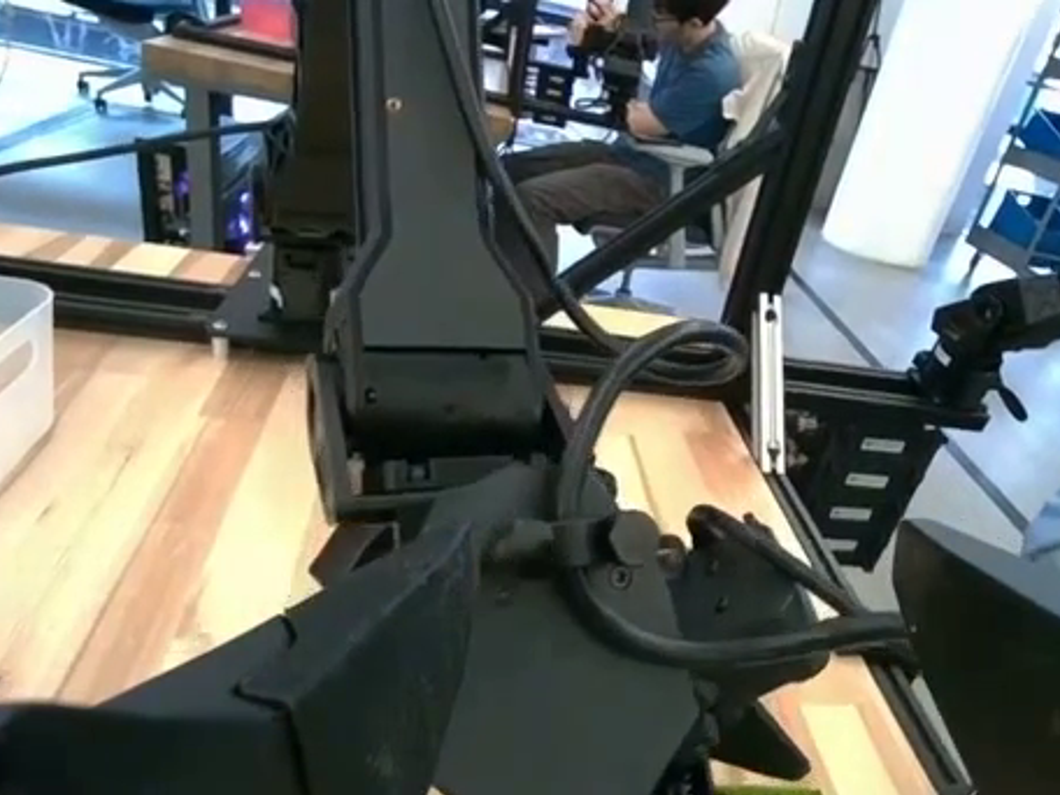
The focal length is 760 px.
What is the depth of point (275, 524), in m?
0.430
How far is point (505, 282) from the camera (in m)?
0.253
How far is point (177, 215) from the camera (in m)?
2.220
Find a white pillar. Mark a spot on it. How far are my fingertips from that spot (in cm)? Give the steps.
Where the fingertips would meet: pixel (700, 557), depth ≈ 11.0 cm
White pillar: pixel (958, 36), depth ≈ 372.3 cm
Forward = object depth - fingertip depth = 372.3 - 11.0 = 361.3 cm
Right of the fingertips ≈ 163.0 cm
Down from the fingertips ≈ -196.3 cm
Straight-line distance = sqrt(forward^2 + right^2 + down^2) = sqrt(361.3^2 + 163.0^2 + (-196.3)^2) = 442.3 cm
